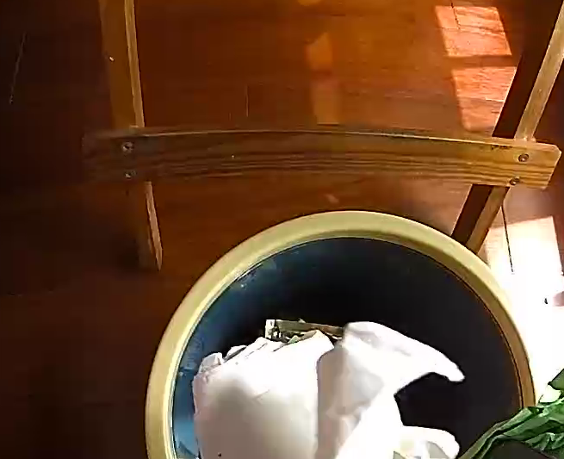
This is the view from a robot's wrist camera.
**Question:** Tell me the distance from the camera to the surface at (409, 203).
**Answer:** 59.6 centimetres

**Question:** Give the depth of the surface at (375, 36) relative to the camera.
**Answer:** 67.5 centimetres

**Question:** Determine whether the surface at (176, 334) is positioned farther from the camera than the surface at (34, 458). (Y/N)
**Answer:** N

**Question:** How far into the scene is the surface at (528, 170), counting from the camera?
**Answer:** 45.6 centimetres

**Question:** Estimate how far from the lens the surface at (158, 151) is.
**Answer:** 41.9 centimetres

